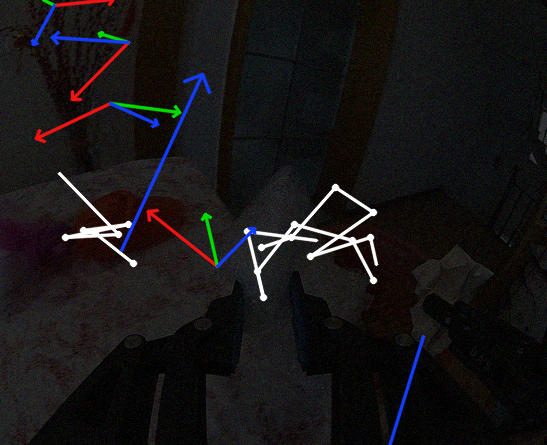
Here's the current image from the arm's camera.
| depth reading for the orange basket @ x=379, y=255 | 41 centimetres |
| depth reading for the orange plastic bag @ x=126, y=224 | 23 centimetres |
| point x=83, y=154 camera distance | 43 centimetres |
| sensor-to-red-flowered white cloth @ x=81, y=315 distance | 16 centimetres |
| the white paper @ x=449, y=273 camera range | 16 centimetres |
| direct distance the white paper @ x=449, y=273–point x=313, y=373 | 18 centimetres |
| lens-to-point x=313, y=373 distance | 6 centimetres |
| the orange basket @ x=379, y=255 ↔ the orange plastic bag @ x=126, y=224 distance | 41 centimetres |
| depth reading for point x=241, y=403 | 14 centimetres |
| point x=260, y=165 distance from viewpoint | 151 centimetres |
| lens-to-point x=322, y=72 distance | 129 centimetres |
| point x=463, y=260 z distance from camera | 17 centimetres |
